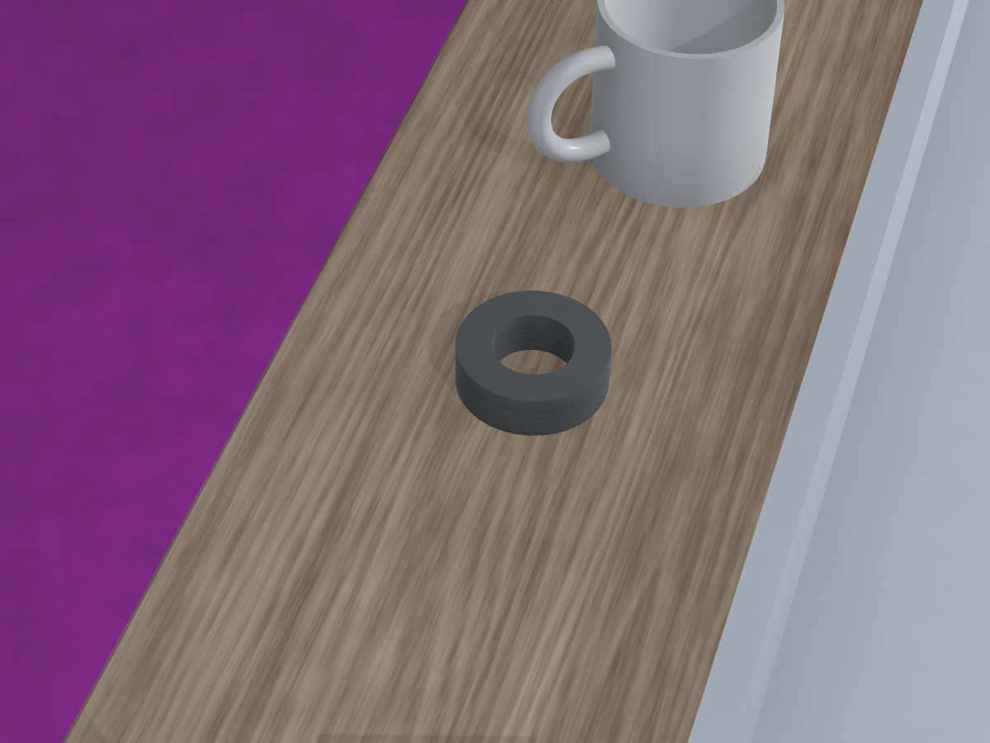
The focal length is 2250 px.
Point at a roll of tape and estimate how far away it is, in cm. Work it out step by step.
Location: (528, 393)
Edge pixels: (455, 363), (610, 363)
Size in the image = 610 - 455 = 155 px
Actual size ≈ 5.9 cm
Depth = focal length × actual size / size in the image = 2250 × 5.9 / 155 = 85.6 cm
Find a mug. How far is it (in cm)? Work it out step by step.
Location: (671, 99)
Edge pixels: (541, 80), (771, 109)
Size in the image = √((771 - 541)² + (109 - 80)²) = 232 px
Actual size ≈ 10.0 cm
Depth = focal length × actual size / size in the image = 2250 × 10.0 / 232 = 97.0 cm
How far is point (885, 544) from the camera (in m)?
0.813
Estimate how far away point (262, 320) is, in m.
2.051
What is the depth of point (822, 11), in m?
1.040
